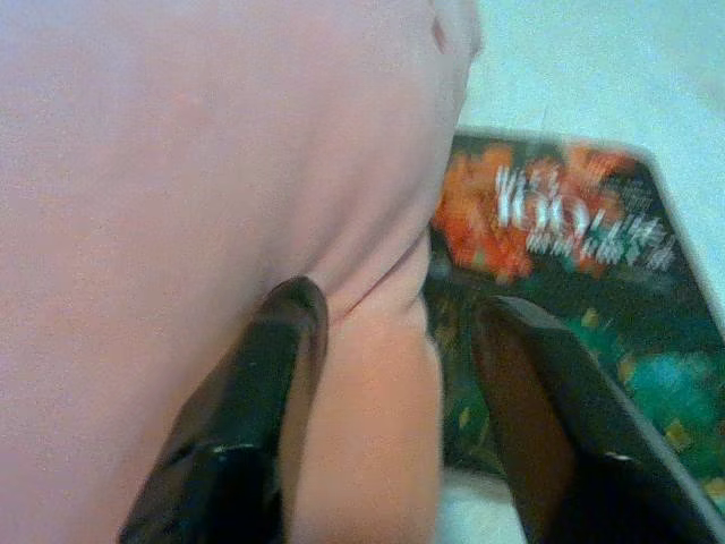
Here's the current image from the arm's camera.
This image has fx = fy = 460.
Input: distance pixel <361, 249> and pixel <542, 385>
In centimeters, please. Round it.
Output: 6 centimeters
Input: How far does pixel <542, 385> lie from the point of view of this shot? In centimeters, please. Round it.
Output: 7 centimeters
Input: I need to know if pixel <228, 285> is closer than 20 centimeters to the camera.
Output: yes
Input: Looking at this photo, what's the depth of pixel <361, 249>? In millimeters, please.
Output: 122 millimeters
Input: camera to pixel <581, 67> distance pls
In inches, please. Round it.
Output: 16 inches
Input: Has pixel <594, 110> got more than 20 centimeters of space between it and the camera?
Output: yes
